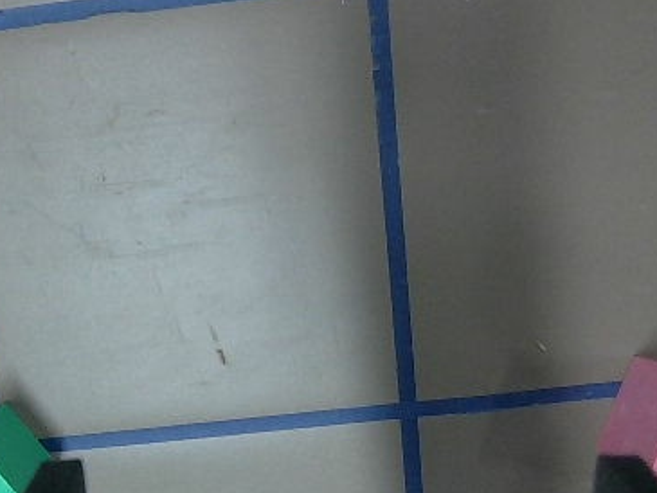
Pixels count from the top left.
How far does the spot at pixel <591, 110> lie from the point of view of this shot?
43.8 centimeters.

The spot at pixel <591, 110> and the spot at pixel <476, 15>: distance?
7.7 centimeters.

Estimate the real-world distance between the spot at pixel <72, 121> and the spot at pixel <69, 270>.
8.2 centimeters.

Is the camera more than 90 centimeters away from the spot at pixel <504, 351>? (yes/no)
No.

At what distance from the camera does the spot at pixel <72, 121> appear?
43.0 centimeters.

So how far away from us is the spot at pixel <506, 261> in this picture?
45.9 centimeters.

